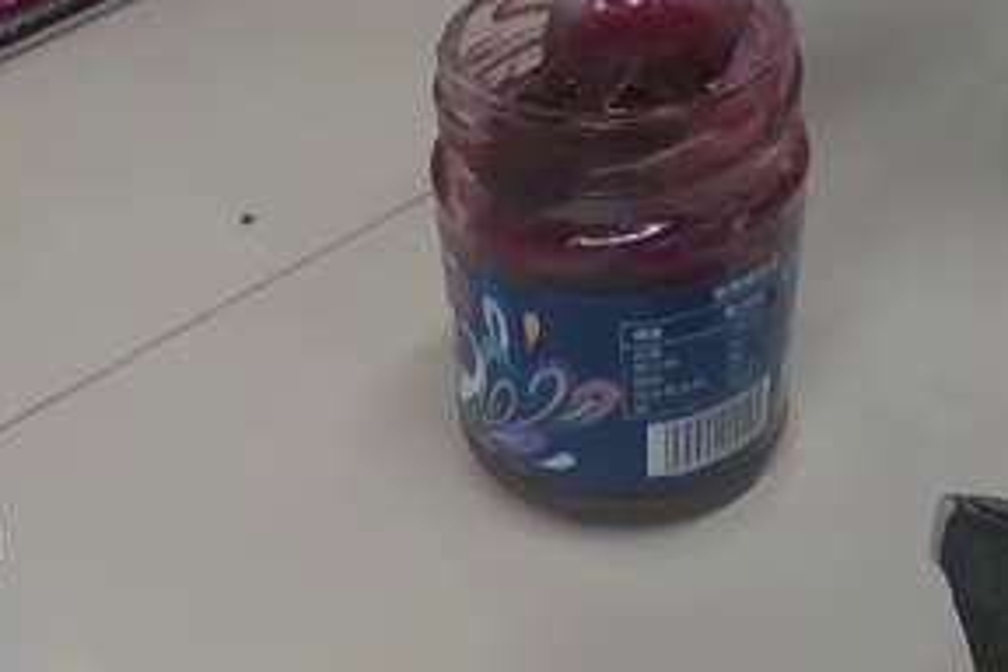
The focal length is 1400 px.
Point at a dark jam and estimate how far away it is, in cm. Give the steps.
Location: (617, 211)
Edges: (442, 239), (795, 254)
Size in the image = sqrt((795 - 442)^2 + (254 - 239)^2) = 353 px
True size: about 5.6 cm
Distance = focal length * true size / size in the image = 1400 * 5.6 / 353 = 22.2 cm
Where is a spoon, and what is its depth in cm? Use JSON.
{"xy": [656, 1], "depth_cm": 20.0}
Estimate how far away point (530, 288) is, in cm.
21.7
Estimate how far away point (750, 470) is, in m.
0.244
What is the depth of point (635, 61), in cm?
20.1
